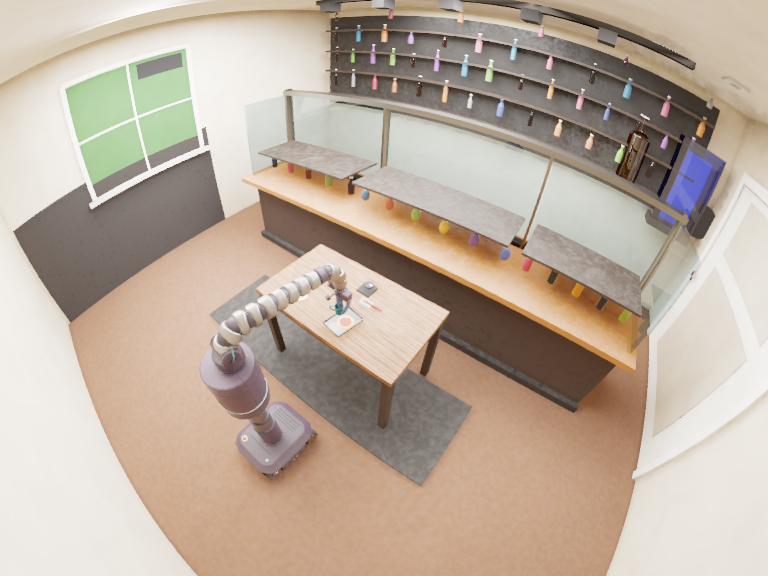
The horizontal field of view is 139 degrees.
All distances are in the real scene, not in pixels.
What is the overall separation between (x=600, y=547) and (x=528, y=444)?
1.170 meters

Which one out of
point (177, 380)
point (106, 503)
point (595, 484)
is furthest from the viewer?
point (177, 380)

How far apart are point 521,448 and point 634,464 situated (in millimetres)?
1252

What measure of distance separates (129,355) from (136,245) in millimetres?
1560

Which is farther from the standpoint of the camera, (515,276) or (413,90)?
(413,90)

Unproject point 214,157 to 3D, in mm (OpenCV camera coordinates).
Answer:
(-2339, -1801, 3685)

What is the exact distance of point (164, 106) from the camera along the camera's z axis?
269.1 cm

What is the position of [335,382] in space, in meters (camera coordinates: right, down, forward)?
(-0.406, 0.792, 2.553)

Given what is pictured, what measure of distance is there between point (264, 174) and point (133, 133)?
5.808ft

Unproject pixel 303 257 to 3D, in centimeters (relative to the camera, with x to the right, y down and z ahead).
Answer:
(-64.9, -24.6, 249.2)

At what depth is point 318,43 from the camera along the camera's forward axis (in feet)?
12.971

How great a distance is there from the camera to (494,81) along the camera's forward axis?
310.7 centimetres

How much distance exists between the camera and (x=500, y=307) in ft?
7.858

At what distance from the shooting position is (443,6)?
1.845 m

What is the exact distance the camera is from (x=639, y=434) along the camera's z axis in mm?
2154

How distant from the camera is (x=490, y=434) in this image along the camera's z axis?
2.281 meters

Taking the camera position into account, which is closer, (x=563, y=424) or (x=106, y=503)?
(x=106, y=503)

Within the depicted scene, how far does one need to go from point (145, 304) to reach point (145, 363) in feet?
2.947

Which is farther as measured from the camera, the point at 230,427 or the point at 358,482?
the point at 230,427

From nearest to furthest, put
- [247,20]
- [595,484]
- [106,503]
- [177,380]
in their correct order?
1. [106,503]
2. [595,484]
3. [177,380]
4. [247,20]

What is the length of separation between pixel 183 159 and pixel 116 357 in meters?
2.510

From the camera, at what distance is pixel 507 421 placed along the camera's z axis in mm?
2362

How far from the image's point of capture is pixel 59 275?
235.2 cm
